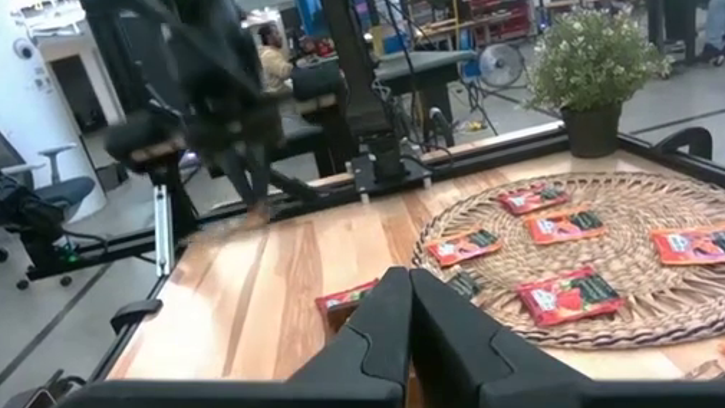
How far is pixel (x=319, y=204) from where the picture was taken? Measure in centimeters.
That's 77.9 cm.
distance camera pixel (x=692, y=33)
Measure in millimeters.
About 3922 mm.
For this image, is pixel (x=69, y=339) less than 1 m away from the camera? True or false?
False.
